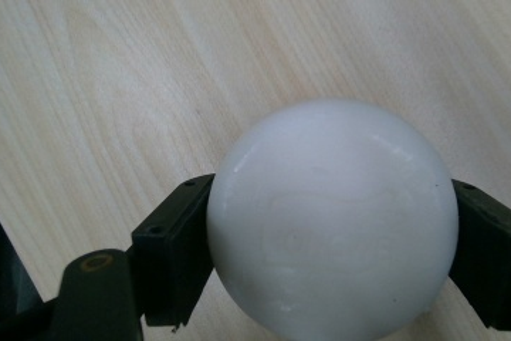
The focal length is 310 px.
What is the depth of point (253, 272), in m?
0.069
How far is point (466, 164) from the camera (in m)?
0.115
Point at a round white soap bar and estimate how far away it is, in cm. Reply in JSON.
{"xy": [332, 205], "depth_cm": 6.5}
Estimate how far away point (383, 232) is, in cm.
6.6
